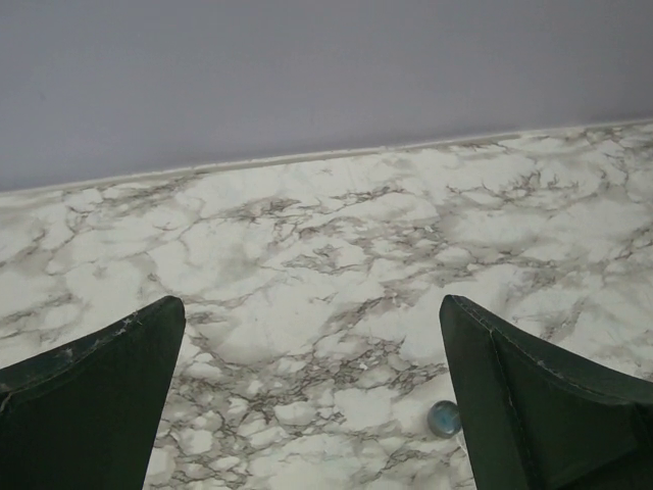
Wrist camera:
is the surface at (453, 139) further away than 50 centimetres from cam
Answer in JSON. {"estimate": true}
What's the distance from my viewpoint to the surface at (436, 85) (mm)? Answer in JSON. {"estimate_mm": 585}
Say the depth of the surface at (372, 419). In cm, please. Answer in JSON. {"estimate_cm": 42.5}
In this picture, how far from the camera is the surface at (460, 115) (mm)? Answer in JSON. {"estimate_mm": 638}
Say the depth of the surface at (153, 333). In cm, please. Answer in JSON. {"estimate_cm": 12.3}
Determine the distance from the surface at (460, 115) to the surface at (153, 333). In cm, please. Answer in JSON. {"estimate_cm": 60.8}
